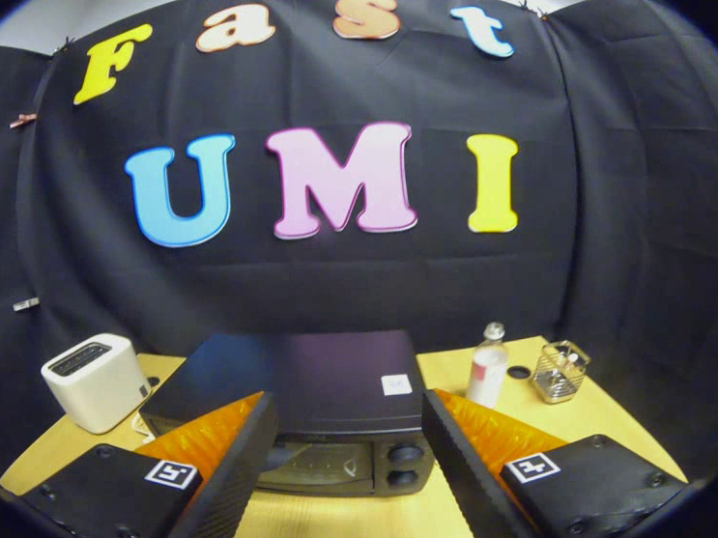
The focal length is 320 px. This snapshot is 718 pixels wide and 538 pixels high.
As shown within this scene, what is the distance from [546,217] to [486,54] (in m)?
0.603

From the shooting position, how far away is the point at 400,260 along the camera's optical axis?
2.692 feet

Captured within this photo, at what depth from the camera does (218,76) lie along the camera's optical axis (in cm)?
62.1

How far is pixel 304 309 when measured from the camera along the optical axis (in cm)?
82.3

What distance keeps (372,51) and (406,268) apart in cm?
68.6

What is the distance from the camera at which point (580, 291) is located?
0.872 meters

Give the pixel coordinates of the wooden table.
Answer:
[345, 537]

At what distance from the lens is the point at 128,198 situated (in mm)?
685

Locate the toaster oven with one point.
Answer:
(306,402)

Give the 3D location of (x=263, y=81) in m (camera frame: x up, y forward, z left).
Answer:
(0.548, 0.643, 0.236)

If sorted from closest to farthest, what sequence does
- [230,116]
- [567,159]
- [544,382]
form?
[544,382] < [230,116] < [567,159]

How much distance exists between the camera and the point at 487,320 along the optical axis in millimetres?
900

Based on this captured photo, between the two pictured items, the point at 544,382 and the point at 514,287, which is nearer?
the point at 544,382

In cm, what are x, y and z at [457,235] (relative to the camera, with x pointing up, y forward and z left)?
(10.4, 82.1, -26.6)

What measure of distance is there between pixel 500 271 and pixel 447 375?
1.381ft

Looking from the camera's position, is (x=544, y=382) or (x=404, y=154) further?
(x=404, y=154)

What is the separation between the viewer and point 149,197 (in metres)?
0.688

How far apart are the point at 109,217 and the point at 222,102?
480mm

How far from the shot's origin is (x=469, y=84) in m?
0.702
